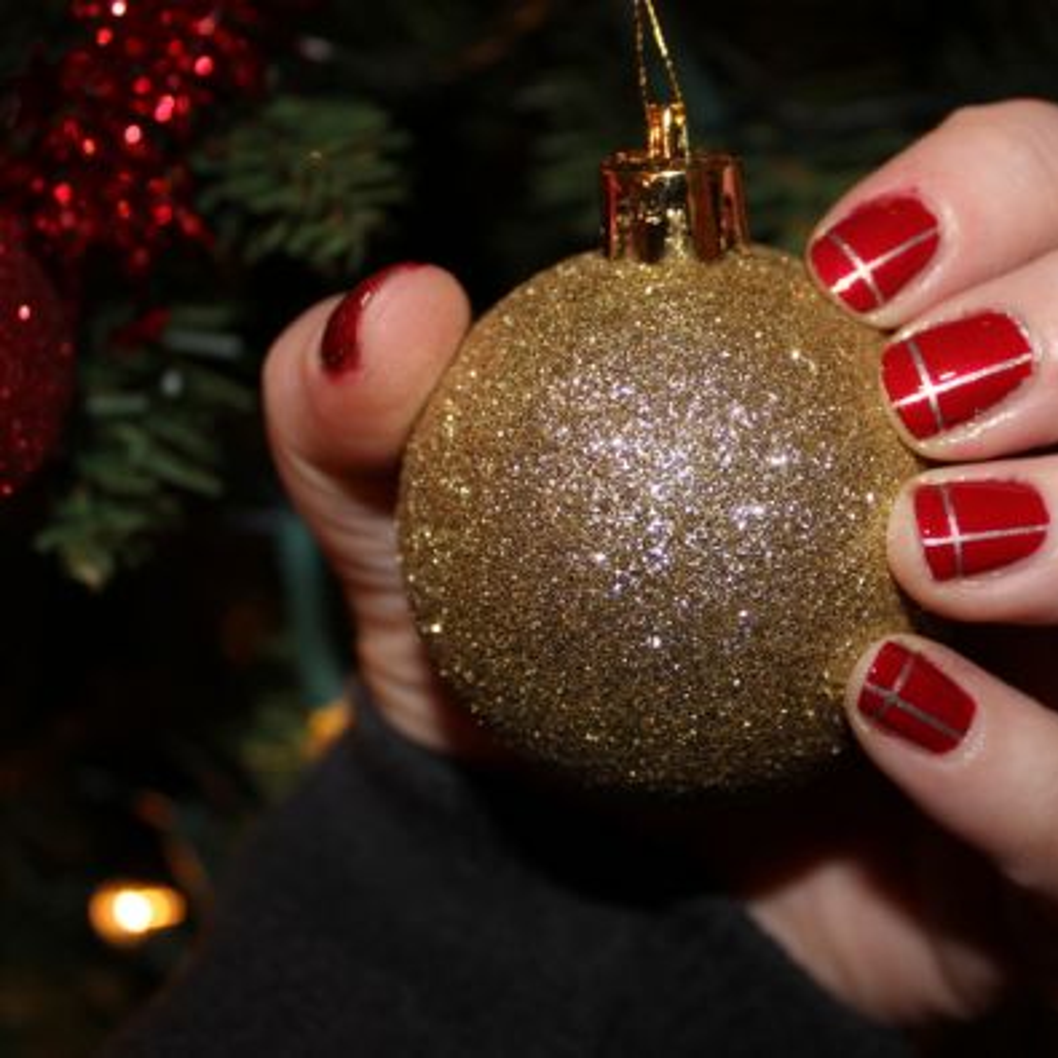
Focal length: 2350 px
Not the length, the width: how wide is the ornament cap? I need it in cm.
1.5 cm
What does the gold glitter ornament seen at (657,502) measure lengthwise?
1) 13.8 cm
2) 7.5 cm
2
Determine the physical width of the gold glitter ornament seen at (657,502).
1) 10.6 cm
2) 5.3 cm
2
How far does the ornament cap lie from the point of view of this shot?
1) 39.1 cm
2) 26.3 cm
2
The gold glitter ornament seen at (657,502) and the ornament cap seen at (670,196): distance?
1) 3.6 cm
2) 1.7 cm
1
